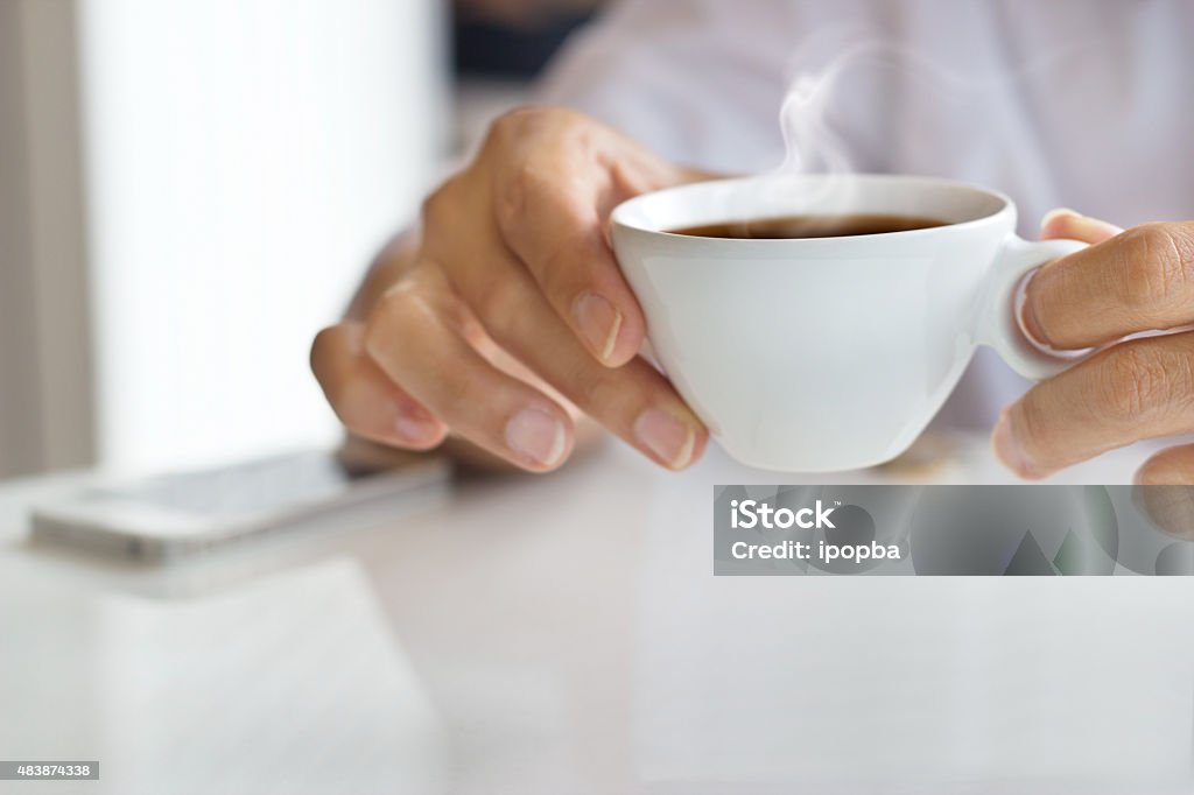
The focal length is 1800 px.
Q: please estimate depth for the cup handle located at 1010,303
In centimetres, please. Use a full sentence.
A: The image puts the cup handle located at 1010,303 at a depth of 37.1 centimeters.
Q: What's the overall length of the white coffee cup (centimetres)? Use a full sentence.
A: Measured along its longest side, the white coffee cup is about 9.0 centimeters.
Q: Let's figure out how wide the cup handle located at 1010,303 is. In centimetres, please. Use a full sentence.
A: The cup handle located at 1010,303 is approximately 2.3 centimeters in width.
